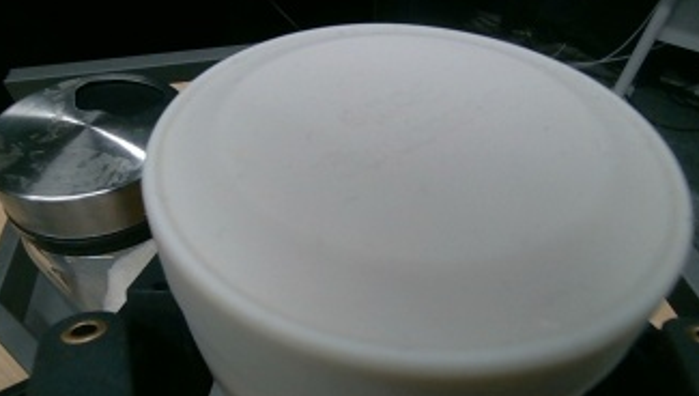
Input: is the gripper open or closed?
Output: i can't tell, since the gripper's fingers aren't clearly visible here.
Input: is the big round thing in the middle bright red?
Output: no, the big round thing is white.
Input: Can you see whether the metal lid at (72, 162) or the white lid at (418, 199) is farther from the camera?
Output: The metal lid
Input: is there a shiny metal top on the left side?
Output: yes, there is
